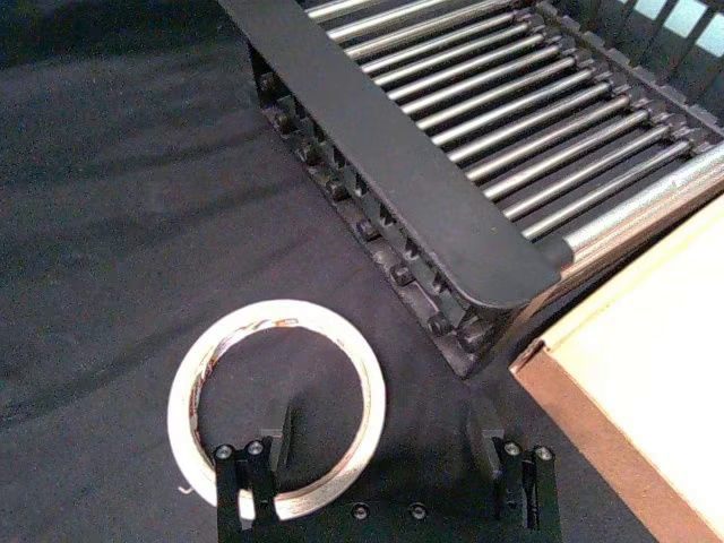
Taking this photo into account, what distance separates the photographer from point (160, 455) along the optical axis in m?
0.188

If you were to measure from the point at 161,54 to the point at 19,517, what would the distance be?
0.307m

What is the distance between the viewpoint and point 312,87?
180 millimetres

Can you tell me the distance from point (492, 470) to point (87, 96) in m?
0.341

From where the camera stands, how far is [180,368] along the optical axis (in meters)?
0.199

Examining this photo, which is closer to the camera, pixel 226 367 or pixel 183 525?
pixel 183 525

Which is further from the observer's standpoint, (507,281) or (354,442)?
(354,442)

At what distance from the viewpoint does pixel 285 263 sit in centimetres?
23.9

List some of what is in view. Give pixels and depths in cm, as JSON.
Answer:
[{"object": "white tape", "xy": [199, 380], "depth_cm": 20.1}]

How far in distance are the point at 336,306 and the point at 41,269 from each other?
0.520 ft

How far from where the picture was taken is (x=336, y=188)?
0.811ft

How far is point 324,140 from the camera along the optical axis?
0.254 meters

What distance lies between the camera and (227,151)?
0.282 meters

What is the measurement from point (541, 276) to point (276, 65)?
0.139 meters

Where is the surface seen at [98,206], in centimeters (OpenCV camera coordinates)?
(-15.4, -4.2, 25.7)

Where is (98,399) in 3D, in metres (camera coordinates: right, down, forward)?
(-0.120, 0.055, 0.200)

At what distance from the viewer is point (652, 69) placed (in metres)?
0.290

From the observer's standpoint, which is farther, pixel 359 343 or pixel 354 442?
pixel 359 343
